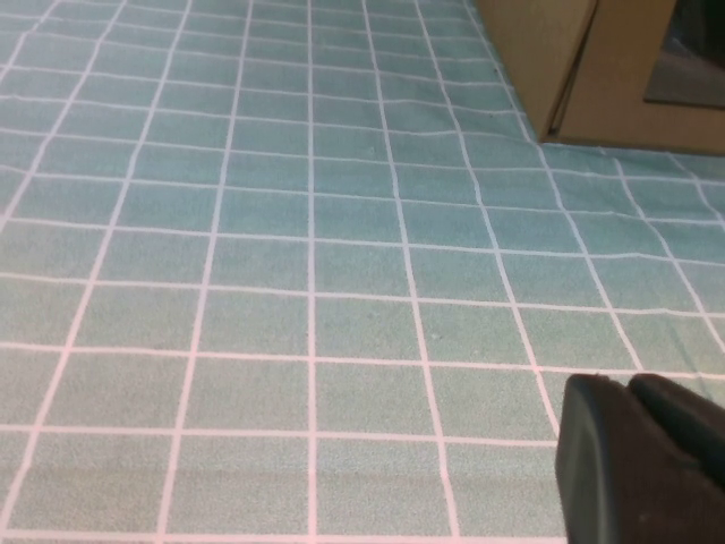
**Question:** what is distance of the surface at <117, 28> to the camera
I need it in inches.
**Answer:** Estimated at 19.1 in.

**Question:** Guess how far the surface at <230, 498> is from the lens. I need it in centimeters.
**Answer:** I'd estimate 22.9 cm.

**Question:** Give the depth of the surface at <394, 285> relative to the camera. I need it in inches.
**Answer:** Somewhere near 12.5 in.

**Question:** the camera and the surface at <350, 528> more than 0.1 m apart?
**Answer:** Yep

